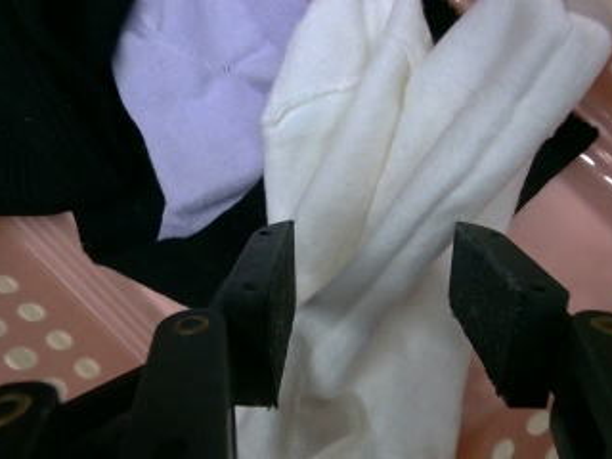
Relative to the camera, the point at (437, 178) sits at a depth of 3.4in.
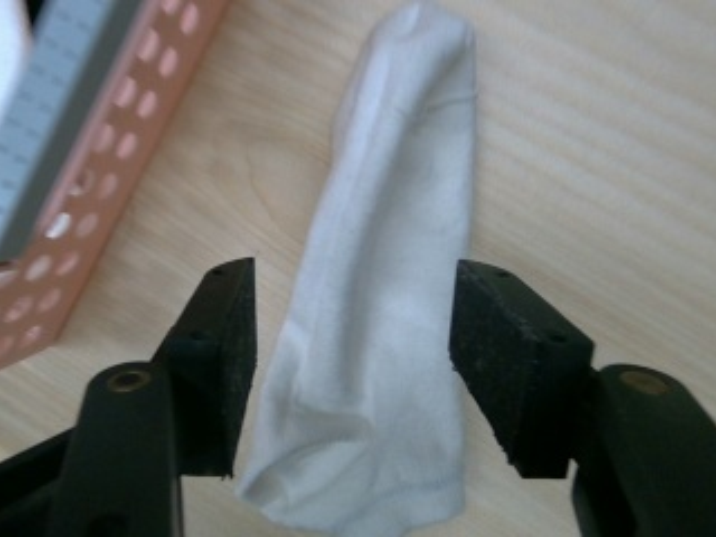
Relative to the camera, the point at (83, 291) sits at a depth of 7.1in.
